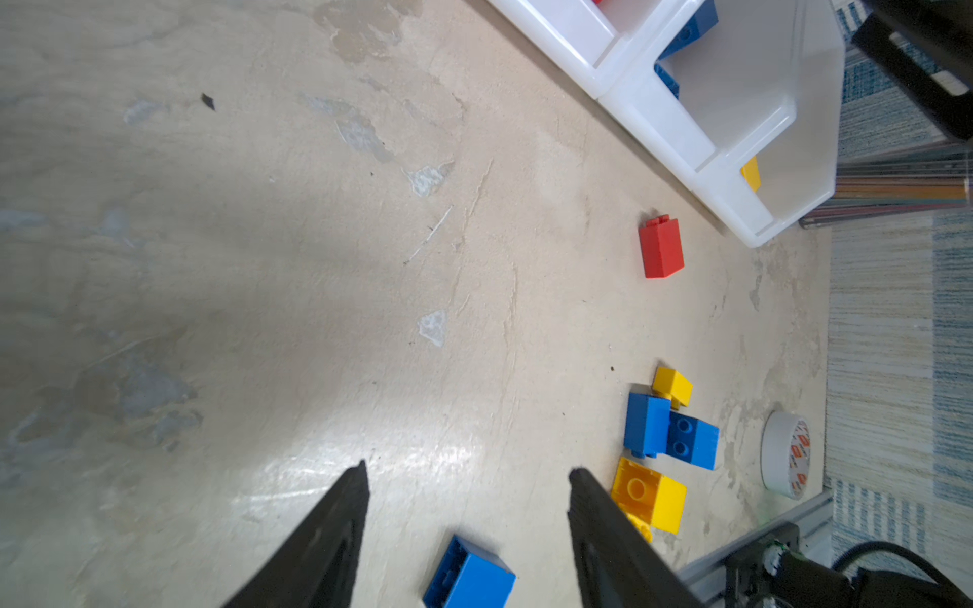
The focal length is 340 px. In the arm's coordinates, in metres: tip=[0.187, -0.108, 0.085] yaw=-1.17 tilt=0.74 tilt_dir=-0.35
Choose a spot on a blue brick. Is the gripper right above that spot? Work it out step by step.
Blue brick: at (646, 421)
Going straight down, the gripper lands at: (377, 419)
Error right in the picture ~ 0.197 m
Error up in the picture ~ -0.028 m
Picture right, in the arm's axes = (cos(yaw), sin(yaw)) = (cos(-1.17), sin(-1.17)) = (0.390, -0.921)
Picture up, in the arm's axes = (-sin(yaw), cos(yaw)) = (0.921, 0.390)
Move = error right * picture right + error up * picture up = 0.197 * (0.390, -0.921) + (-0.028) * (0.921, 0.390) = (0.051, -0.192) m
Target = tip + move = (0.187, -0.108) + (0.051, -0.192) = (0.238, -0.300) m
Length of the move = sqrt(0.051**2 + (-0.192)**2) = 0.199 m
Lined up (within 0.02 m)? 0.199 >= 0.02, so no
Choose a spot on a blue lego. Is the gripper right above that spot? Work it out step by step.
Blue lego: at (694, 435)
Going straight down, the gripper lands at: (377, 419)
Error right in the picture ~ 0.232 m
Error up in the picture ~ -0.040 m
Picture right, in the arm's axes = (cos(yaw), sin(yaw)) = (cos(-1.17), sin(-1.17)) = (0.390, -0.921)
Picture up, in the arm's axes = (-sin(yaw), cos(yaw)) = (0.921, 0.390)
Move = error right * picture right + error up * picture up = 0.232 * (0.390, -0.921) + (-0.040) * (0.921, 0.390) = (0.054, -0.229) m
Target = tip + move = (0.187, -0.108) + (0.054, -0.229) = (0.241, -0.337) m
Length of the move = sqrt(0.054**2 + (-0.229)**2) = 0.235 m
Lined up (within 0.02 m)? 0.235 >= 0.02, so no
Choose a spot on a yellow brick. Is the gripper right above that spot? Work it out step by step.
Yellow brick: at (670, 387)
Going straight down, the gripper lands at: (377, 419)
Error right in the picture ~ 0.232 m
Error up in the picture ~ -0.009 m (measured parallel to the ground, though from here the point appears above the landing spot)
Picture right, in the arm's axes = (cos(yaw), sin(yaw)) = (cos(-1.17), sin(-1.17)) = (0.390, -0.921)
Picture up, in the arm's axes = (-sin(yaw), cos(yaw)) = (0.921, 0.390)
Move = error right * picture right + error up * picture up = 0.232 * (0.390, -0.921) + (-0.009) * (0.921, 0.390) = (0.082, -0.217) m
Target = tip + move = (0.187, -0.108) + (0.082, -0.217) = (0.269, -0.325) m
Length of the move = sqrt(0.082**2 + (-0.217)**2) = 0.232 m
Lined up (within 0.02 m)? 0.232 >= 0.02, so no
